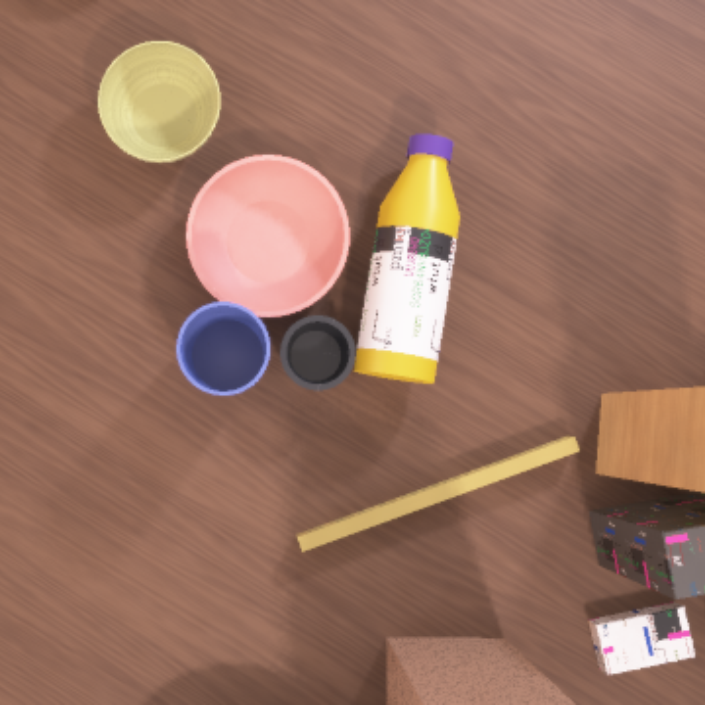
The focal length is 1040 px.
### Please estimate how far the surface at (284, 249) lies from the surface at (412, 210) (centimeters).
Roughly 9.8 cm

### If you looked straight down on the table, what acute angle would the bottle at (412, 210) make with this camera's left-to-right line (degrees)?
Roughly 81°

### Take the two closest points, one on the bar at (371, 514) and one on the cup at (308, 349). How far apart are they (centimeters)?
Roughly 8.8 cm

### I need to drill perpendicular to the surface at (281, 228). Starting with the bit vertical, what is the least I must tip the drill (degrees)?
Roughly 0°

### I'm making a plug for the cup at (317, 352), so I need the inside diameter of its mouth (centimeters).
Roughly 4.2 cm

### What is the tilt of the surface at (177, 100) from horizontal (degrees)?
Roughly 1°

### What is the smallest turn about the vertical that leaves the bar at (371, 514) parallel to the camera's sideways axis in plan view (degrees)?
Roughly 20°

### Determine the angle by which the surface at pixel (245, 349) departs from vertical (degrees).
Roughly 90°

